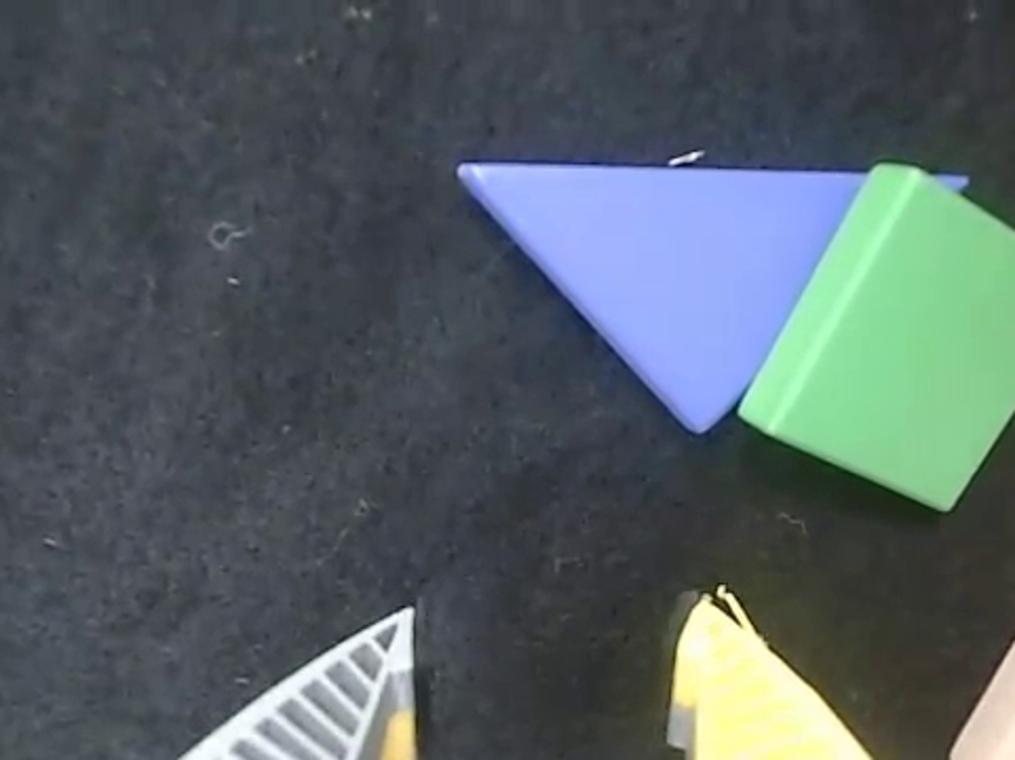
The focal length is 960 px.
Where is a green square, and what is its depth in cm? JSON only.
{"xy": [931, 315], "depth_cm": 12.0}
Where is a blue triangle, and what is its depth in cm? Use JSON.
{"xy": [688, 264], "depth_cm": 12.5}
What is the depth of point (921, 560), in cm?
14.2
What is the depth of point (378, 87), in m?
0.128
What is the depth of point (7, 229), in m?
0.131
